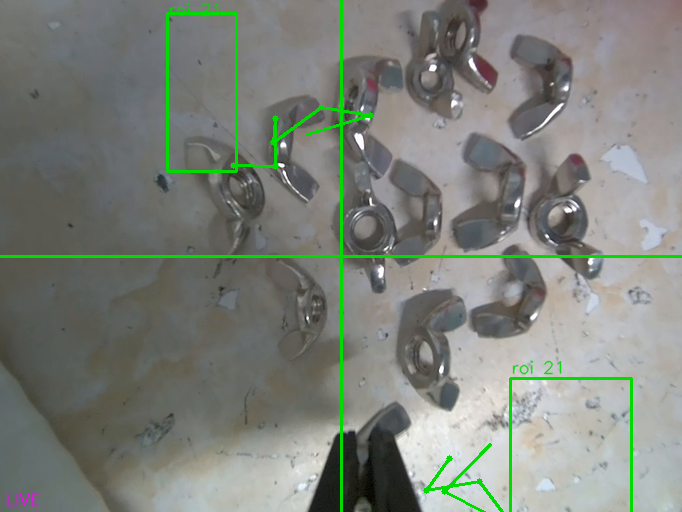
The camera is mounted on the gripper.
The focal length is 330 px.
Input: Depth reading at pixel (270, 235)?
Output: About 0.126m
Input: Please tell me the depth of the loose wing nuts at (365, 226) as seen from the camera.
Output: About 0.124m
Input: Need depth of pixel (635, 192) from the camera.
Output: About 0.120m
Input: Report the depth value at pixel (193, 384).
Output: About 0.128m
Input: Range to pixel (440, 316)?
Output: About 0.116m
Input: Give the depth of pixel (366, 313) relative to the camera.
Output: About 0.125m
